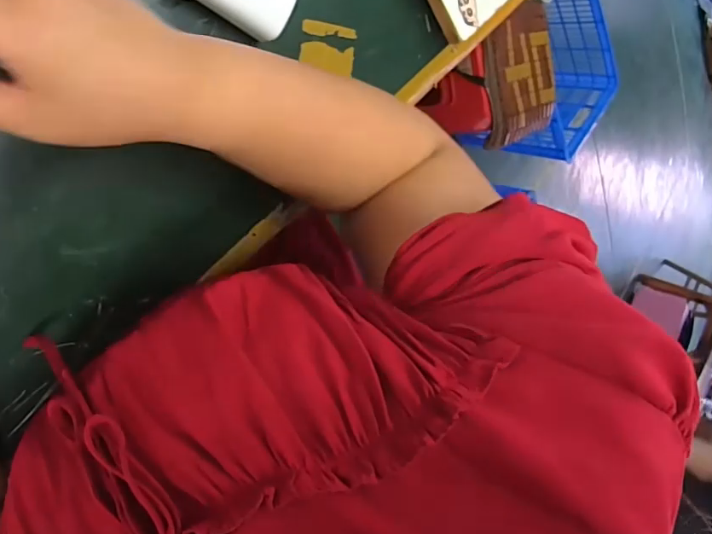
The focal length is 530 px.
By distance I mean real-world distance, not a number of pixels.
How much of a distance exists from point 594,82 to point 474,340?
150.3 centimetres

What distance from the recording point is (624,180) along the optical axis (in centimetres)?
231.7

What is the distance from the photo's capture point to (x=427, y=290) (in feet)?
0.794

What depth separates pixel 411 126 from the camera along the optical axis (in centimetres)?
32.6

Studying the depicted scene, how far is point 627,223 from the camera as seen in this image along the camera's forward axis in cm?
242.8

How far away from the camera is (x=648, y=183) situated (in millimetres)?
2490

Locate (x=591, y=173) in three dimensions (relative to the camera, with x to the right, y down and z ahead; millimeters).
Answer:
(1032, -371, 2086)

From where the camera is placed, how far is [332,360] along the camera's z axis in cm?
21.6

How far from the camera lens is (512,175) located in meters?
1.605

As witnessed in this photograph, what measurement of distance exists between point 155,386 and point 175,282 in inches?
6.01

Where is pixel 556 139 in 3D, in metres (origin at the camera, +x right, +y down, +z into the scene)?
(0.527, -0.307, 1.252)

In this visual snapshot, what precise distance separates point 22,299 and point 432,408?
0.258m

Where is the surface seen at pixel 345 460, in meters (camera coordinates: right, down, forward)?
(-0.001, 0.074, 0.194)

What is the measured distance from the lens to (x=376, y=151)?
303mm

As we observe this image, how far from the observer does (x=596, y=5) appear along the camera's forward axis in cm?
122.8
